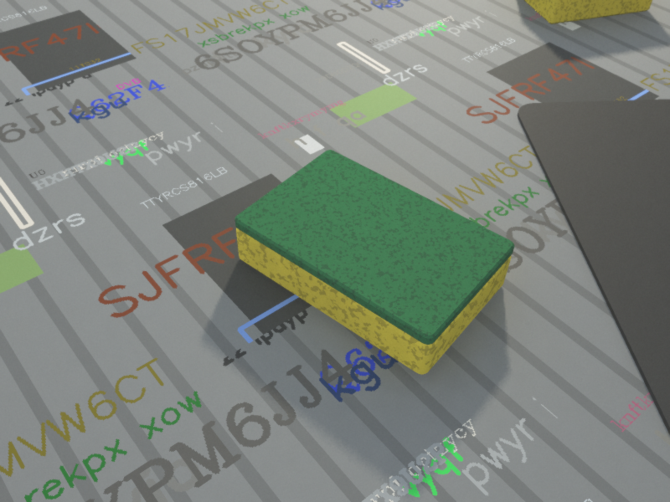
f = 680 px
Prompt: How far is the sponge at (374, 257) from me, looking through this camera?
Response: about 30.0 cm

Prompt: Depth ordering question: the spot at pixel (527, 436) in front of the spot at pixel (73, 167) relative to the camera? Write 1 for yes and 0 for no.
Response: 1

Prompt: Between the spot at pixel (503, 298) and the spot at pixel (314, 422), which is at greater depth?
Response: the spot at pixel (503, 298)

Prompt: Tell me the distance between the camera and the spot at pixel (438, 242).
Response: about 30.8 cm

